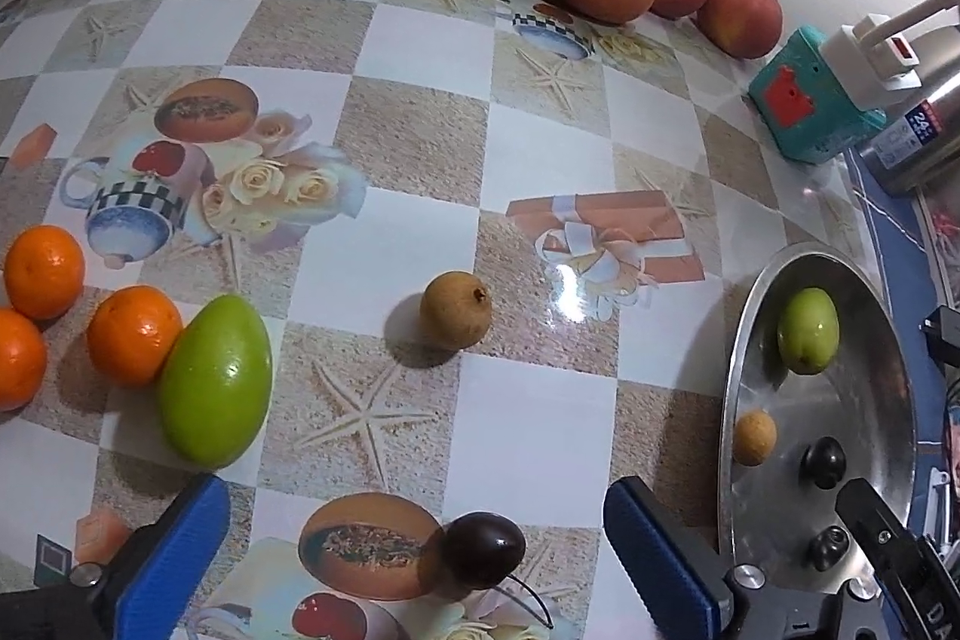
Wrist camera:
<question>Am I right that the small brown fruit located at (x=457, y=306) is wider than 0.04 m? Write 1 for yes and 0 for no.</question>
<answer>0</answer>
<question>How far is the small brown fruit located at (x=457, y=306) located from the green fruit located at (x=214, y=388)? Give it in m. A rough figure will do. Leave out the unit.</question>
<answer>0.08</answer>
<question>Need depth of the mandarin located at (x=42, y=265) from the camera. Give it in m. A rough figure will do. Leave out the unit.</question>
<answer>0.13</answer>
<question>Compare the depth of the green fruit located at (x=214, y=388) and the small brown fruit located at (x=457, y=306). Which is farther?</question>
<answer>small brown fruit</answer>
